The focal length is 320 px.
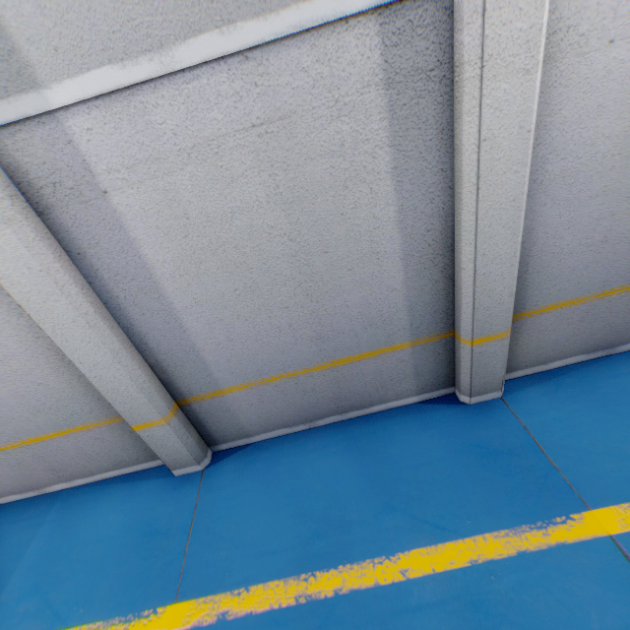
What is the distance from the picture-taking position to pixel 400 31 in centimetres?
218

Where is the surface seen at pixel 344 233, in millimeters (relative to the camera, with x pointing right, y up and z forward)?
(268, 750, 2908)

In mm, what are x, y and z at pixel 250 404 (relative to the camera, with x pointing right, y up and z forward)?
(-814, -1124, 3975)

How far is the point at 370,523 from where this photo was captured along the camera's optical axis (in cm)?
322

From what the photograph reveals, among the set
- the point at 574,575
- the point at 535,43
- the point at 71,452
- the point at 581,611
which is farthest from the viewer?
the point at 71,452

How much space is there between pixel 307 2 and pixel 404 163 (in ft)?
4.11

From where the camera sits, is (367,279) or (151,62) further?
(367,279)

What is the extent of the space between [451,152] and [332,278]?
58.0 inches

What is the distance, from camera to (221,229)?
278 cm

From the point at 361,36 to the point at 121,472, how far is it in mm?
5646

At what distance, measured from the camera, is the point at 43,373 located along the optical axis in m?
3.42

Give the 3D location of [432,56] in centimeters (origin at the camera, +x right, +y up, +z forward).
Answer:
(85, 186, 227)

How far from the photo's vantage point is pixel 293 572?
3035 millimetres

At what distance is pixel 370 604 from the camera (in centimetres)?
271

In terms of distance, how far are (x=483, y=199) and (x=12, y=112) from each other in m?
3.58

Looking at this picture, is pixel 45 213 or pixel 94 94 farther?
pixel 45 213

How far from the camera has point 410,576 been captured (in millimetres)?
2797

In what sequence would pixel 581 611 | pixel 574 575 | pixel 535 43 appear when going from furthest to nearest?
pixel 574 575 → pixel 581 611 → pixel 535 43

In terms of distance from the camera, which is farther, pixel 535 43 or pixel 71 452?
pixel 71 452

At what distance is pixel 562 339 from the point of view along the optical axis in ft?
12.8

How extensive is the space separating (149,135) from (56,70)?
62 cm

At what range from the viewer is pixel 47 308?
277 centimetres

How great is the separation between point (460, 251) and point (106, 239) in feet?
10.5
